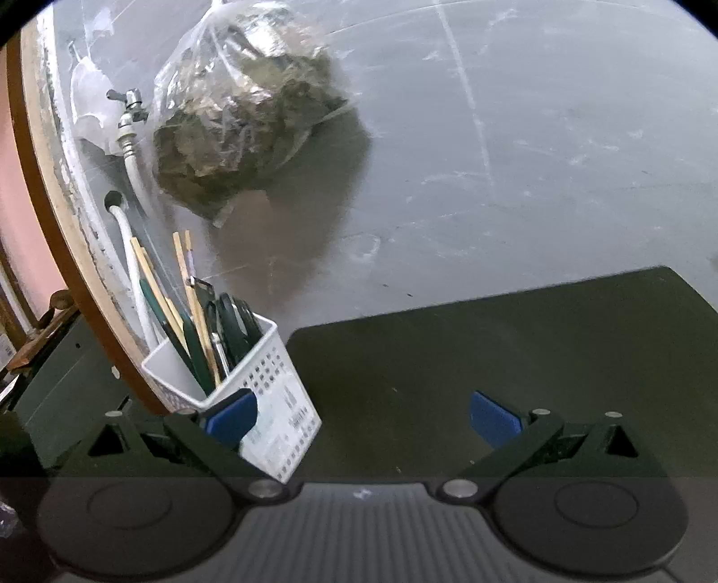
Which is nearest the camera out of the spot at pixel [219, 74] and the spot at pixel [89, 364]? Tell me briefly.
The spot at pixel [219, 74] sits closer.
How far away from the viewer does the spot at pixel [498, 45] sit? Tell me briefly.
Maybe 30.0cm.
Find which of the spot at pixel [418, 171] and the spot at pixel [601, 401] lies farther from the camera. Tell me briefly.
I think the spot at pixel [418, 171].
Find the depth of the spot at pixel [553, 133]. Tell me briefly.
Close to 35.1cm.
